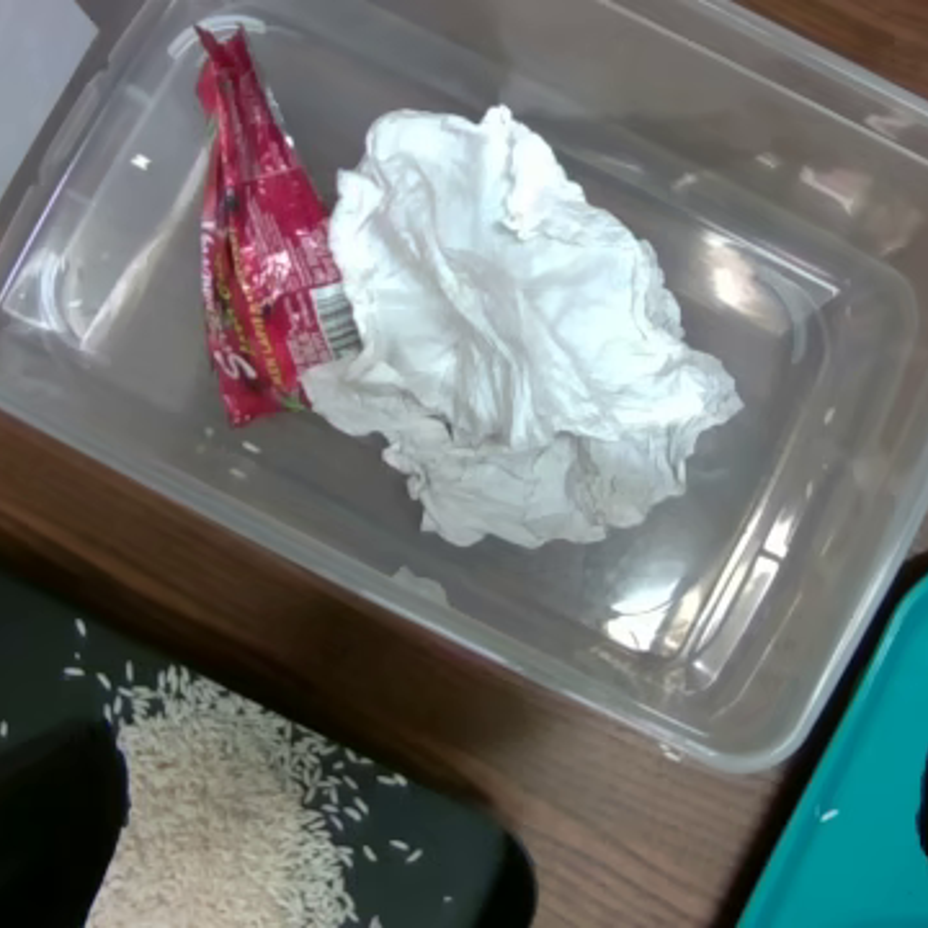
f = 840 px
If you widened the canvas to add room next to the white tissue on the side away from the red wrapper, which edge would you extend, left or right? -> Right
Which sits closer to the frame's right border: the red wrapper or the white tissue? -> The white tissue
